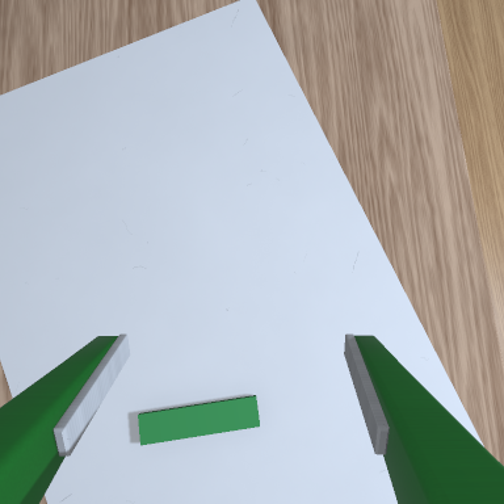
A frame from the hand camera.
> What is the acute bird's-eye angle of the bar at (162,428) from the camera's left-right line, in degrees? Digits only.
8
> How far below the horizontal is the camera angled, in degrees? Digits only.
80
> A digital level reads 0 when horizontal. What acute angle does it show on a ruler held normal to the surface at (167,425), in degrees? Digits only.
90
